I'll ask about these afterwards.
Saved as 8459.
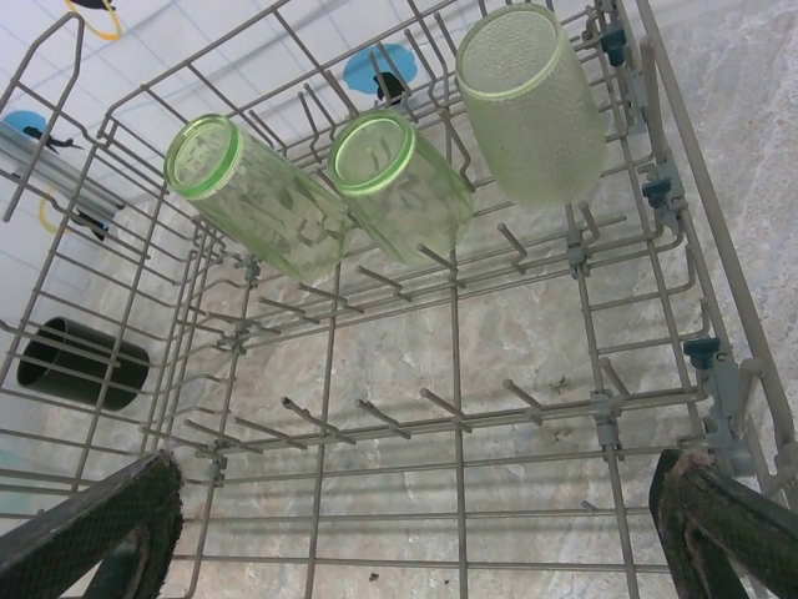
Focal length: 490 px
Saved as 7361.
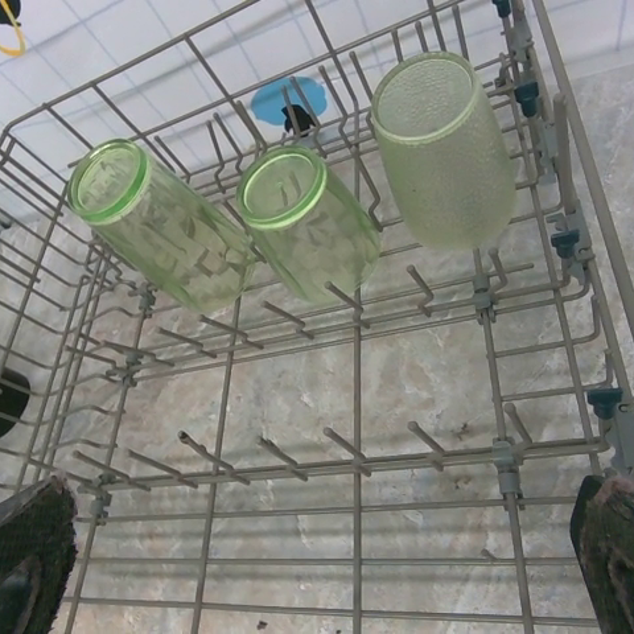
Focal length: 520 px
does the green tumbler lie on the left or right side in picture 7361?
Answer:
left
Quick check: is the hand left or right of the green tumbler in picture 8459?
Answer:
right
